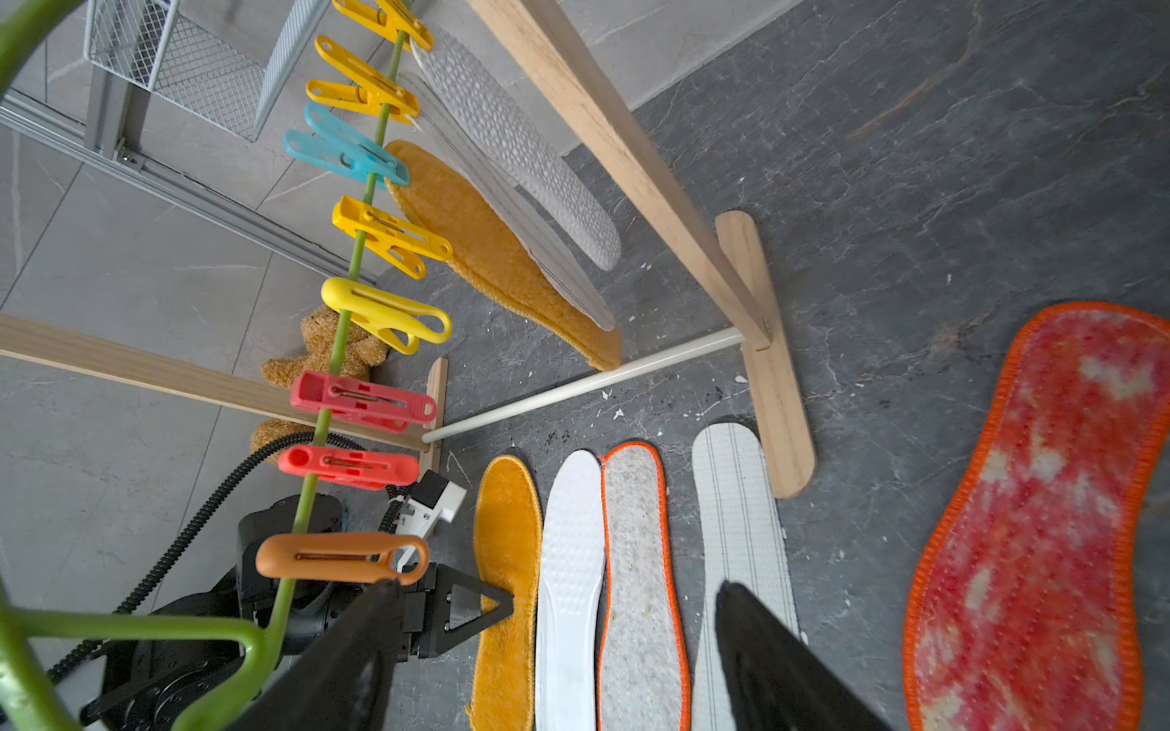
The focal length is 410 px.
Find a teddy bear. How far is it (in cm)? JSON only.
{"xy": [367, 351], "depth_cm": 71.6}
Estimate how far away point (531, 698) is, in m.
0.348
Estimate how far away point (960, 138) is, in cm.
27.4
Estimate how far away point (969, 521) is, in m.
0.216
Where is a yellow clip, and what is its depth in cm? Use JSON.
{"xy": [375, 92], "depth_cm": 21.7}
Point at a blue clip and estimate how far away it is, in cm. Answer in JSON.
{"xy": [339, 150], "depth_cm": 20.2}
